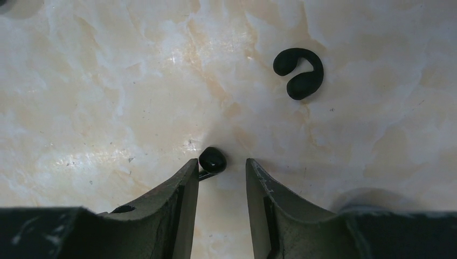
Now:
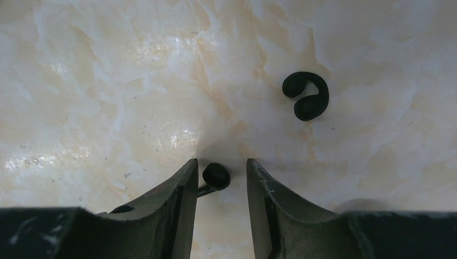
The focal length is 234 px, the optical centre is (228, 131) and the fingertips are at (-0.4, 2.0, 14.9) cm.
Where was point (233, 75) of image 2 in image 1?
[225, 56]
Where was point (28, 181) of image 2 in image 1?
[47, 164]
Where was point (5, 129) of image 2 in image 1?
[26, 116]
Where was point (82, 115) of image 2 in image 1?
[89, 101]
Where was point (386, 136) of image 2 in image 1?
[393, 116]
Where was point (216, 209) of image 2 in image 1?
[215, 195]
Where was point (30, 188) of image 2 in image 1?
[49, 171]
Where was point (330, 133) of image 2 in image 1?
[329, 114]
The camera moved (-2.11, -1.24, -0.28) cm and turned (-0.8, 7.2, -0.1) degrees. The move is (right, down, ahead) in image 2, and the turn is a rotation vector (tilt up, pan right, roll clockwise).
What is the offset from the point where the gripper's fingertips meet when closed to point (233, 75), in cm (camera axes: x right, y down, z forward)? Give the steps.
Same point in image 1: (225, 56)
Lens distortion: small
Corrected for the turn = (225, 56) rotated by (0.8, -7.2, 0.1) degrees = (195, 52)
Parallax in x = 195 - 233 = -38 px
Pixels from centre = 195 - 228 = -33 px
Depth = (focal length * move right - pixels from centre * move ahead) / parallax = (234 * (-2.11) - (-33) * (-0.28)) / (-38) = (-493.74 - 9.24) / (-38) = -502.98 / (-38) = 13.2 cm
Right of the camera = (x - centre x) * depth / focal length = (233 - 228) * 13.2 / 234 = 0.3 cm
Down from the camera = (y - centre y) * depth / focal length = (75 - 131) * 13.2 / 234 = -3.2 cm
Offset = (right, down, depth) - fingertips = (0.3, -3.2, 13.2) - (-0.4, 2.0, 14.9) = (0.7, -5.2, -1.7) cm
Would the fingertips close on that exact spot? no
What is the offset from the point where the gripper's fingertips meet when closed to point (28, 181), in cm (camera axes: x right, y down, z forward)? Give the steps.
Same point in image 1: (47, 164)
Lens distortion: small
Corrected for the turn = (47, 164) rotated by (0.8, -7.2, 0.1) degrees = (-5, 164)
Parallax in x = -5 - 28 = -33 px
Pixels from centre = -5 - 228 = -233 px
Depth = (focal length * move right - pixels from centre * move ahead) / parallax = (234 * (-2.11) - (-233) * (-0.28)) / (-33) = (-493.74 - 65.24) / (-33) = -558.98 / (-33) = 16.9 cm
Right of the camera ≈ -14.7 cm
Down from the camera ≈ 3.7 cm
Offset = (right, down, depth) - fingertips = (-14.7, 3.7, 16.9) - (-0.4, 2.0, 14.9) = (-14.3, 1.7, 2.0) cm
Would the fingertips close on that exact spot? no
